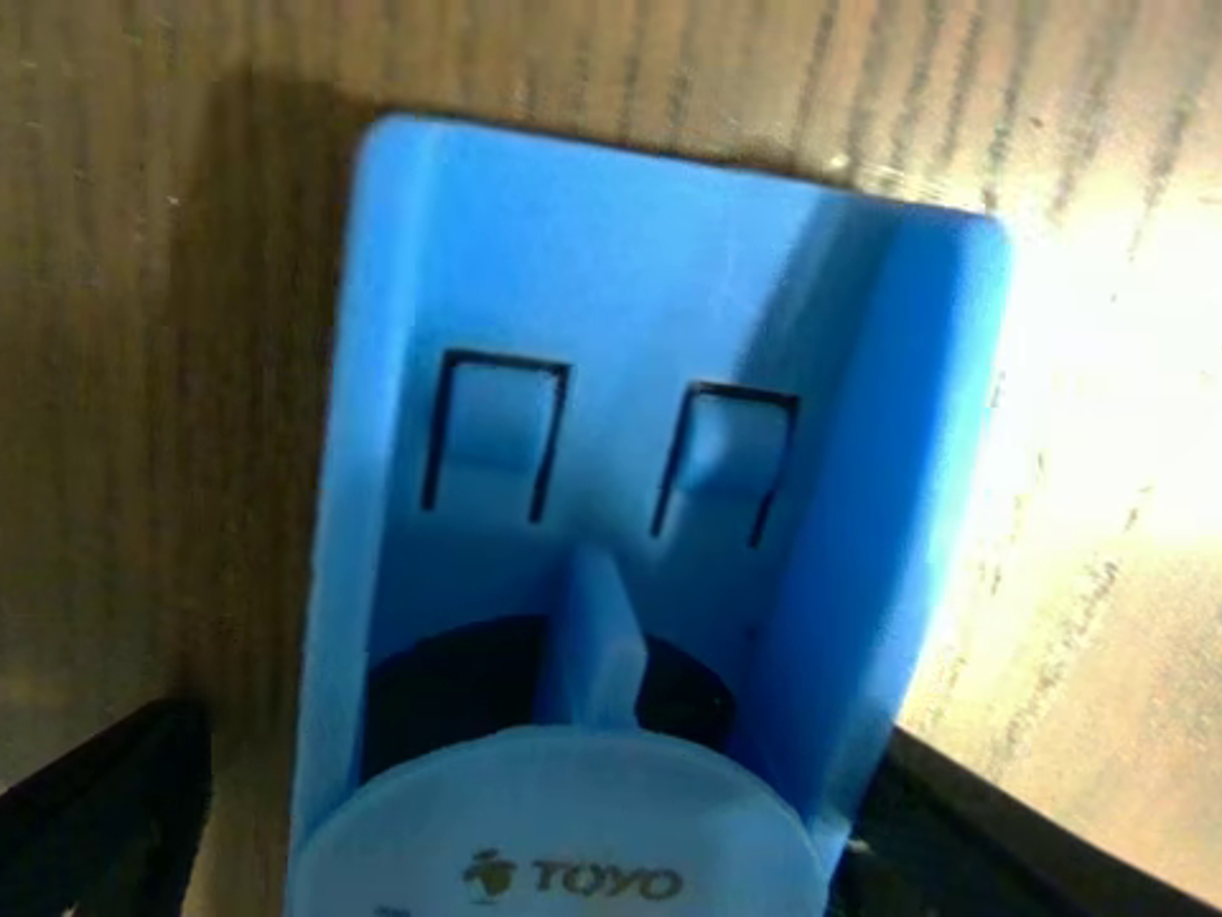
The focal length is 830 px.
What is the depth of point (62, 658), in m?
0.09
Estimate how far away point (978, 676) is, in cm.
10.1
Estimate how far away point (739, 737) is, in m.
0.09
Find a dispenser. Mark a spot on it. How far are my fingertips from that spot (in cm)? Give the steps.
Where the fingertips would meet: at (487, 758), depth ≈ 9.5 cm
Dispenser: at (650, 485), depth ≈ 7.8 cm
Forward = object depth − fingertip depth = 7.8 − 9.5 = -1.7 cm
Right of the fingertips ≈ 1.5 cm
Down from the fingertips ≈ -3.2 cm
Distance = √(forward² + right² + down²) = √((-1.7)² + 1.5² + (-3.2)²) = 3.9 cm
